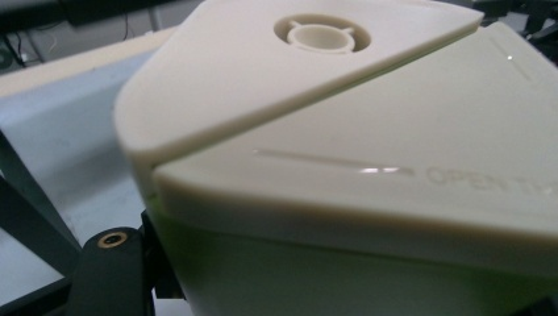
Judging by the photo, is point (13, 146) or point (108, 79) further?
point (108, 79)

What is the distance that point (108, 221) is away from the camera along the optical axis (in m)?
0.209

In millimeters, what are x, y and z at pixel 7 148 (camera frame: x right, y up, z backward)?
(-241, 9, -251)

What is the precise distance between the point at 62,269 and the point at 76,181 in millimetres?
85

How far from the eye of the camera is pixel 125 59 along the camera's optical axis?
1.197 feet

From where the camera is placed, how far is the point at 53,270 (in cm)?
18.3

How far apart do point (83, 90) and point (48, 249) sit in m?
0.223

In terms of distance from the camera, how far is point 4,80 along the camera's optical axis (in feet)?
1.064

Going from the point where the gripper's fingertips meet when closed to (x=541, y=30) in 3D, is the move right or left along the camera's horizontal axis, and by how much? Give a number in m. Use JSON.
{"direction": "right", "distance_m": 0.265}

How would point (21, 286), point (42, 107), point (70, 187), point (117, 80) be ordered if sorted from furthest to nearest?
point (117, 80)
point (42, 107)
point (70, 187)
point (21, 286)

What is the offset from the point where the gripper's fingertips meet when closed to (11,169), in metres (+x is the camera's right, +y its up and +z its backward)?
(-0.232, -0.002, -0.122)

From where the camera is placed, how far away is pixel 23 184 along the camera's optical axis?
0.740 feet

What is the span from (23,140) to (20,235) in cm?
16.9

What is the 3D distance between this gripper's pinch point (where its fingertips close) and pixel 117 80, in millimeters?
310

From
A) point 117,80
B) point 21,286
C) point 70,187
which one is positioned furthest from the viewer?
point 117,80

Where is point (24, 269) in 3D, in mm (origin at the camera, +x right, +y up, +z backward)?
(-164, -71, -183)

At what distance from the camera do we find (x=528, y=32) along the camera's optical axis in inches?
12.63

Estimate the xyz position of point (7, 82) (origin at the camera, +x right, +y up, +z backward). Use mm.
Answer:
(-309, 86, -323)

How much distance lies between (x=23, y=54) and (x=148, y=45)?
1.360 m

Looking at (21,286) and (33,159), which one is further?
(33,159)

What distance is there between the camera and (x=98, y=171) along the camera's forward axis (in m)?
0.239

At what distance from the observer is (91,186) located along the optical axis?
0.229 m

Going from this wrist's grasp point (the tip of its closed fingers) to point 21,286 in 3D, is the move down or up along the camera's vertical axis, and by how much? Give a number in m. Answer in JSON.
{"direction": "down", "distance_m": 0.072}

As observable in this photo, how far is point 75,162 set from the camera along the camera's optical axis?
245mm

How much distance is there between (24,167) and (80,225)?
87 millimetres

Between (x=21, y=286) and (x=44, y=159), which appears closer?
(x=21, y=286)

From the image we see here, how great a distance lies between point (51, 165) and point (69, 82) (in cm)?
13.4
